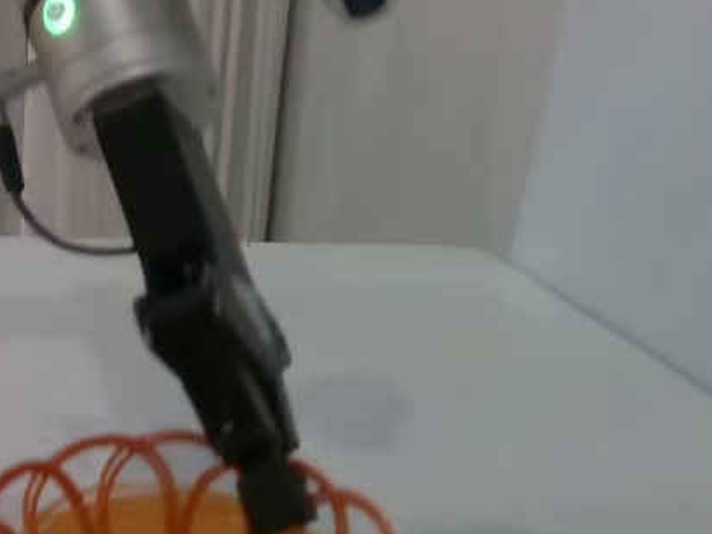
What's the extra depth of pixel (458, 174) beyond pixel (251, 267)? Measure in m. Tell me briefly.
by 0.213m
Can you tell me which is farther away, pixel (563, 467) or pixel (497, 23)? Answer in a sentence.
Pixel (497, 23) is farther.
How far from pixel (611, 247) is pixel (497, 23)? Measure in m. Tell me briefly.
Around 0.269m.
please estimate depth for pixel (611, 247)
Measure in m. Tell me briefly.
Approximately 0.722m.
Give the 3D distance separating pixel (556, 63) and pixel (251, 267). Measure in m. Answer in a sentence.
That's roughly 0.276m.
